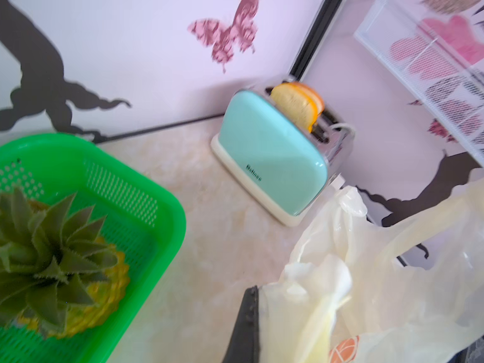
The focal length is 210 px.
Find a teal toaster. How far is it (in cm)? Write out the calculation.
Pixel: (283, 161)
Opposite edges: (228, 104), (328, 183)
Size in pixels = √((328 − 228)² + (183 − 104)²) = 127 px
Real size ≈ 24.1 cm
Distance from the camera = focal length × real size / size in pixels = 210 × 24.1 / 127 = 39.9 cm
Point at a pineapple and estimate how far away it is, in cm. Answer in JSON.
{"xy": [50, 279], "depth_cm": 16.3}
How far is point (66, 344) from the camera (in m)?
0.267
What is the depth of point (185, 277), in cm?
36.2
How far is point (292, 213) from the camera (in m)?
0.451
